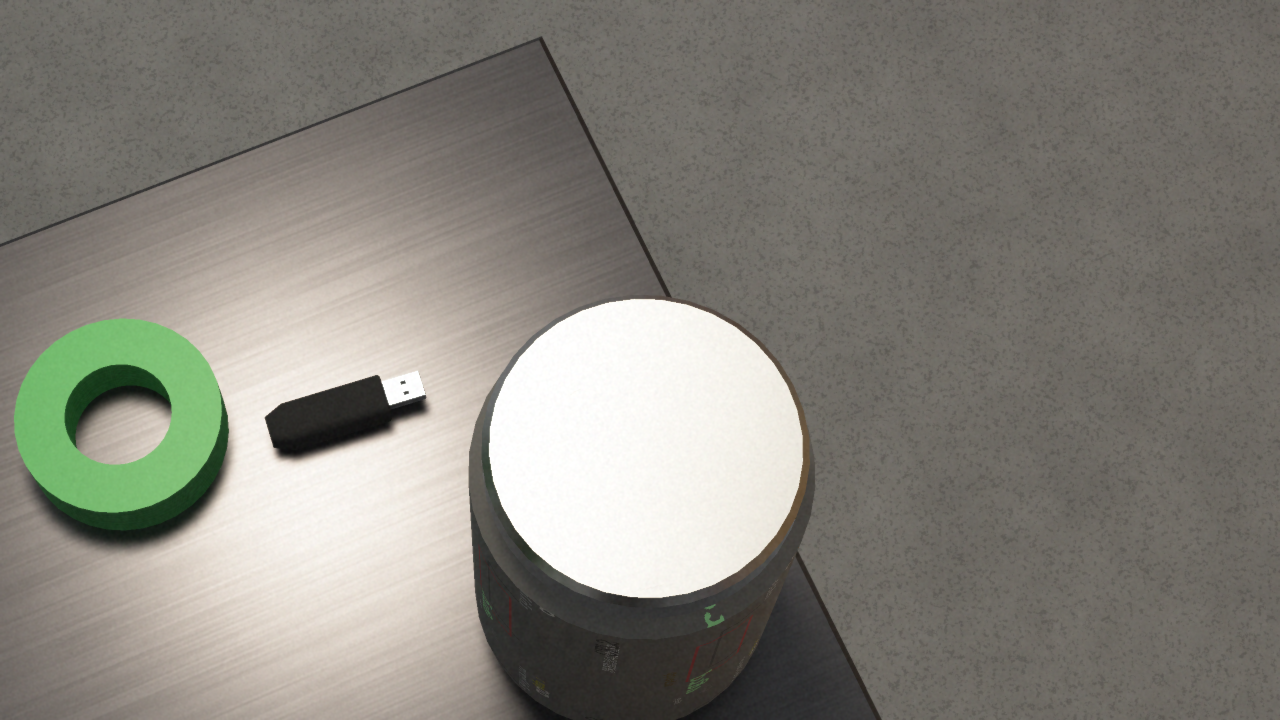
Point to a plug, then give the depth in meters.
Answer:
[341, 410], 0.711 meters

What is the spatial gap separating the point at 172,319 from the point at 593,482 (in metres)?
0.212

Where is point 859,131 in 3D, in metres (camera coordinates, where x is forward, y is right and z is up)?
(1.626, 0.154, 0.160)

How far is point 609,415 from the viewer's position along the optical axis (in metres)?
0.581

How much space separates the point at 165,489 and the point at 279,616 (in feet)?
0.168

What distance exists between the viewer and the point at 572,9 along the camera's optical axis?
64.87 inches

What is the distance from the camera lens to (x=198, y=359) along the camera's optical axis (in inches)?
27.87

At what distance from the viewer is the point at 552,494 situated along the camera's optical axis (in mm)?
573

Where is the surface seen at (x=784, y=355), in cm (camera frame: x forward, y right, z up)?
(156.5, 9.7, 0.3)

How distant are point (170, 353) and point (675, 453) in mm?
201

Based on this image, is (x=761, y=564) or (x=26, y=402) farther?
(x=26, y=402)

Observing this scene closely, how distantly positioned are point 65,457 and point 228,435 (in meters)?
0.051

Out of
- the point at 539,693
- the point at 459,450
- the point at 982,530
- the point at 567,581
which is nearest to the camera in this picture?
the point at 567,581

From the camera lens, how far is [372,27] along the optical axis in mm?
1635

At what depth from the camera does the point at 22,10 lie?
1625 millimetres

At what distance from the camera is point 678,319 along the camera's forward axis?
0.591 m

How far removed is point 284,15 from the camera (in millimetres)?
1634

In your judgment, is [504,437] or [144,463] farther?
[144,463]
